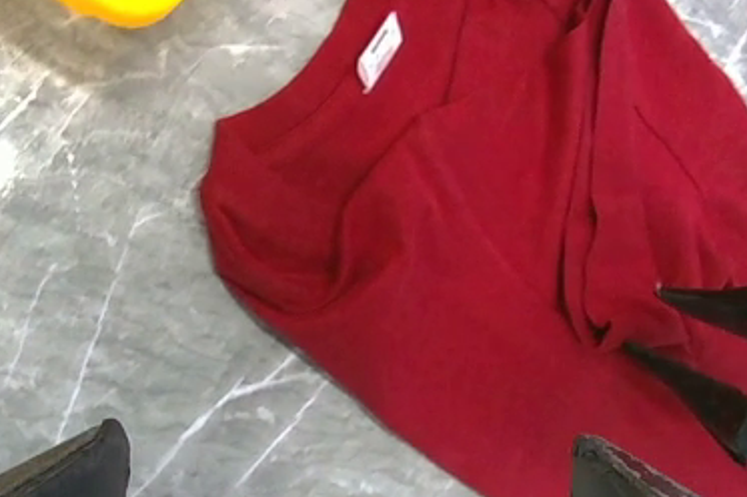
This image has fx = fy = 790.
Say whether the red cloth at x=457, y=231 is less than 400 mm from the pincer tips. Yep
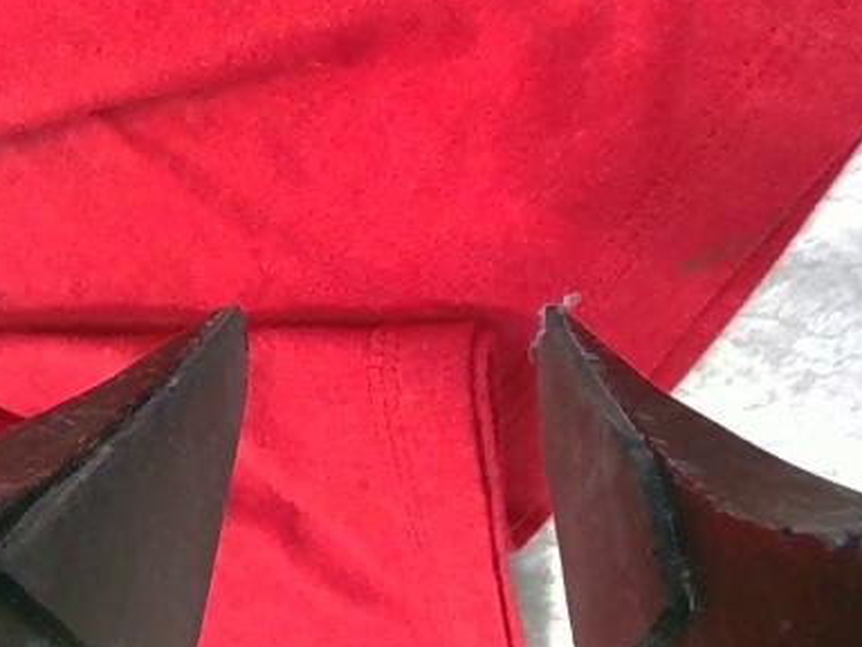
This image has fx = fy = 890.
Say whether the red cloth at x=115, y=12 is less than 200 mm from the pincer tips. Yep
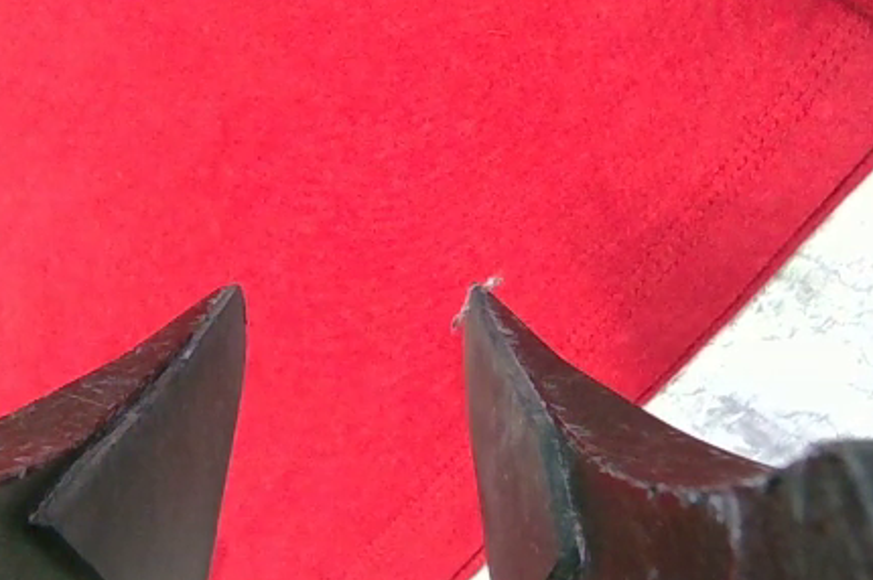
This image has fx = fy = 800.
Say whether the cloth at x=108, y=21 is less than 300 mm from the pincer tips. Yep
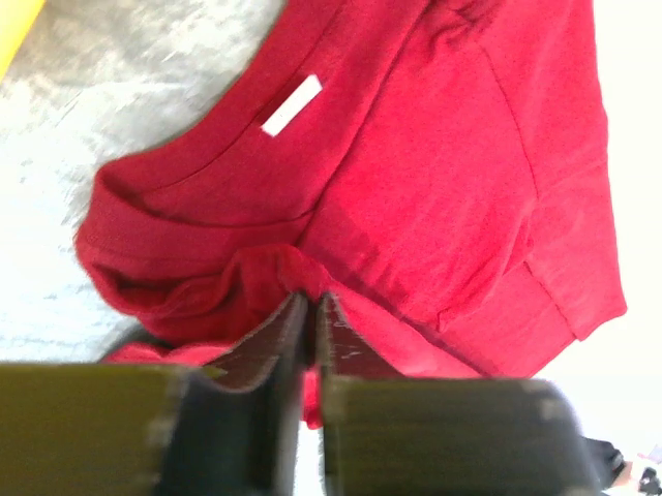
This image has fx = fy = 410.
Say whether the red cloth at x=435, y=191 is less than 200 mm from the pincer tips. Yep
